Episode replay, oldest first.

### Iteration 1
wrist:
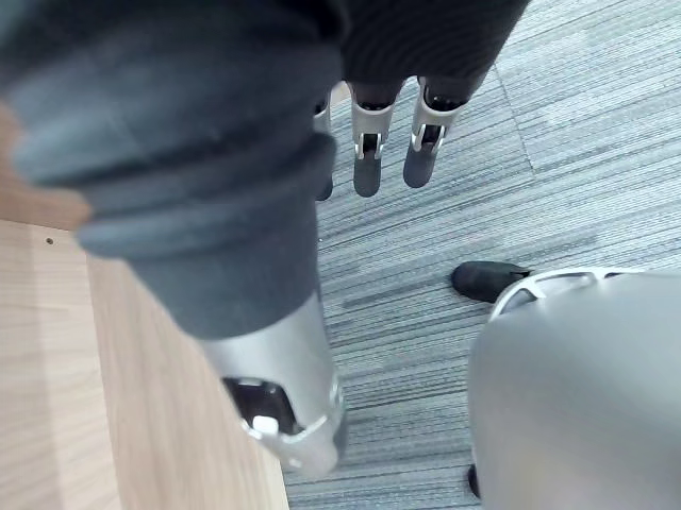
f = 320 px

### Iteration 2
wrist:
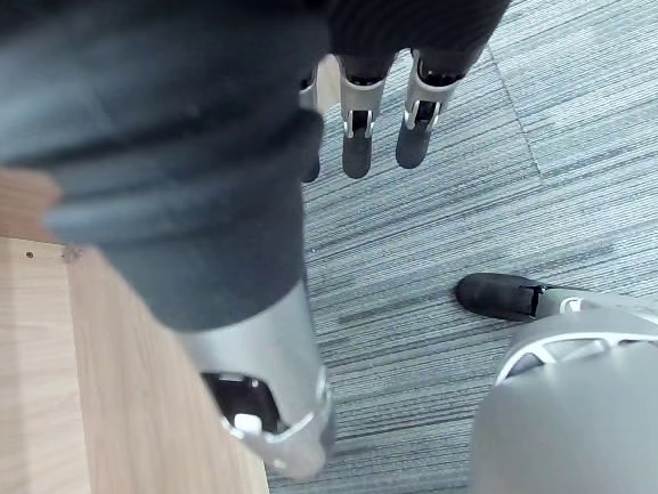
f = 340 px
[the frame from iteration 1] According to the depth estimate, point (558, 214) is 20.7 in from the camera.
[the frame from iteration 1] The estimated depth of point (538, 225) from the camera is 21.0 in.
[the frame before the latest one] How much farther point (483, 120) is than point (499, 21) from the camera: 20.1 in.
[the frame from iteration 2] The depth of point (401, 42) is 3.1 in.
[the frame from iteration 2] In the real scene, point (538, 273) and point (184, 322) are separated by 23.2 in, point to point.
